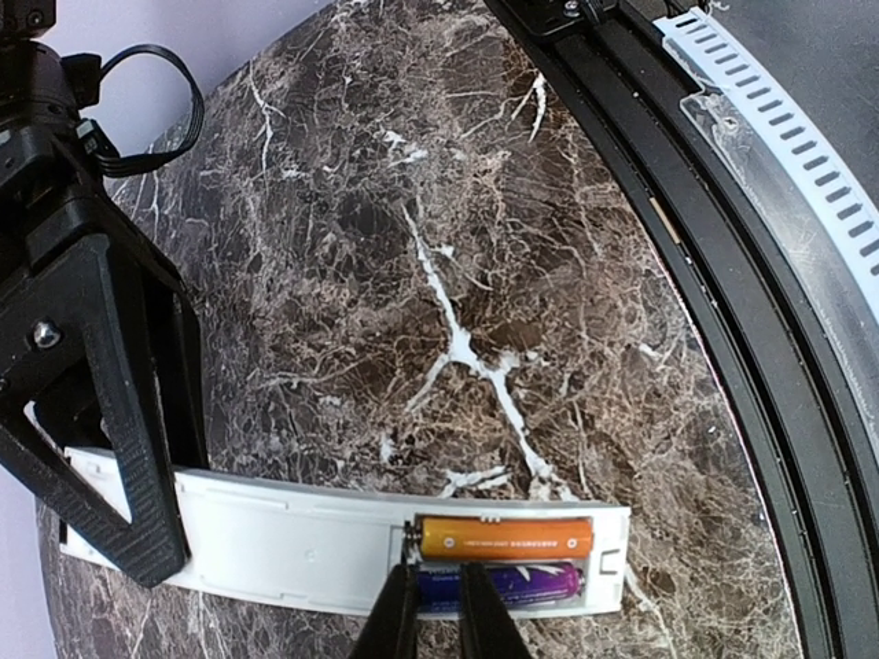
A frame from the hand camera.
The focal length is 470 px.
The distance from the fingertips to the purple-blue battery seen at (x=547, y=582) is 0.03 metres.
